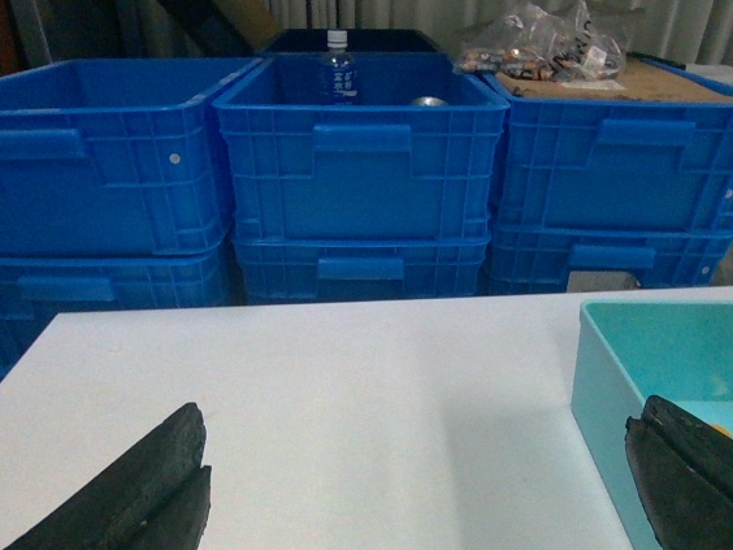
the point at x=191, y=479 depth estimate (centimetres) ... 9
the point at x=283, y=473 depth estimate (centimetres) ... 39
the point at x=586, y=549 depth estimate (centimetres) ... 33
the point at x=107, y=420 depth estimate (centimetres) ... 44
the point at x=695, y=134 depth estimate (centimetres) ... 60
